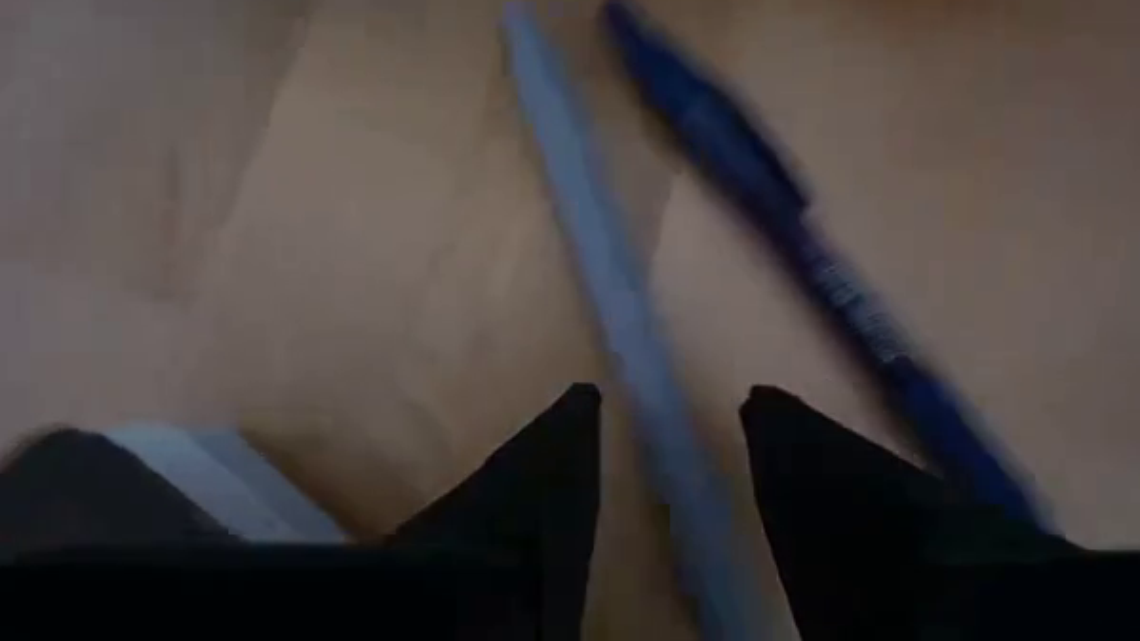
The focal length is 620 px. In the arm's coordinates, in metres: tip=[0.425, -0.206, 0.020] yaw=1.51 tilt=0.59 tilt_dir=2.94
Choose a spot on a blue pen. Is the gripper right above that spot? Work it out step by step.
Blue pen: pixel (819, 282)
Going straight down, the gripper lands at: (666, 413)
Error right in the picture ≈ 0.030 m
Error up in the picture ≈ 0.025 m
Picture right, in the arm's axes = (cos(yaw), sin(yaw)) = (cos(1.51), sin(1.51)) = (0.061, 0.998)
Picture up, in the arm's axes = (-sin(yaw), cos(yaw)) = (-0.998, 0.061)
Move = error right * picture right + error up * picture up = 0.030 * (0.061, 0.998) + 0.025 * (-0.998, 0.061) = (-0.023, 0.031) m
New position = tip + move = (0.425, -0.206) + (-0.023, 0.031) = (0.402, -0.175) m
Length of the move = sqrt((-0.023)^2 + 0.031^2) = 0.039 m
Lined up (within 0.02 m)? 0.039 >= 0.02, so no
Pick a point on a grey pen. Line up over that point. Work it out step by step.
Grey pen: pixel (609, 309)
Going straight down, the gripper lands at: (666, 413)
Error right in the picture ≈ -0.011 m
Error up in the picture ≈ 0.019 m
Picture right, in the arm's axes = (cos(yaw), sin(yaw)) = (cos(1.51), sin(1.51)) = (0.061, 0.998)
Picture up, in the arm's axes = (-sin(yaw), cos(yaw)) = (-0.998, 0.061)
Move = error right * picture right + error up * picture up = -0.011 * (0.061, 0.998) + 0.019 * (-0.998, 0.061) = (-0.020, -0.010) m
New position = tip + move = (0.425, -0.206) + (-0.020, -0.010) = (0.405, -0.216) m
Length of the move = sqrt((-0.020)^2 + (-0.010)^2) = 0.022 m
Lined up already (within 0.02 m)? 0.022 >= 0.02, so no
